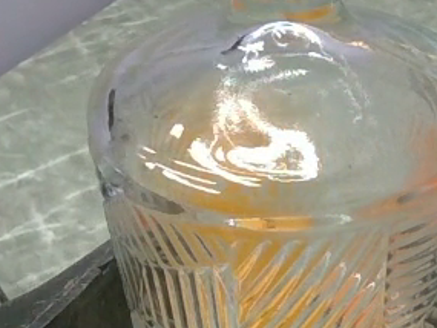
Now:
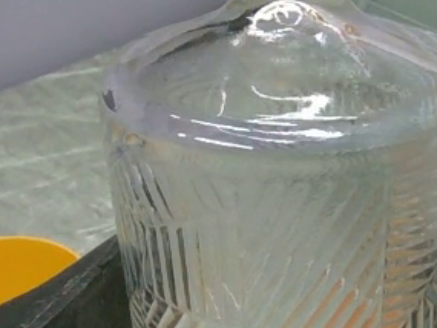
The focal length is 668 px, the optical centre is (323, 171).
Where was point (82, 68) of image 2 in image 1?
out of view
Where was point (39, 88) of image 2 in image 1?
out of view
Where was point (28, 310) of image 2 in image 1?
on the gripper
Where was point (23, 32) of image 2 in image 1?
out of view
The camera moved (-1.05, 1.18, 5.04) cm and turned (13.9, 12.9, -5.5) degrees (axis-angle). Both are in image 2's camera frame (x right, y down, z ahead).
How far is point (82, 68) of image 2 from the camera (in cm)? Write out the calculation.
Match in image 1: out of view, so can't triangulate
Depth by eye ≈ 67.5 cm
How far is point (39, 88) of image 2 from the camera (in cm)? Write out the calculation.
Match in image 1: out of view, so can't triangulate
Depth by eye ≈ 64.5 cm
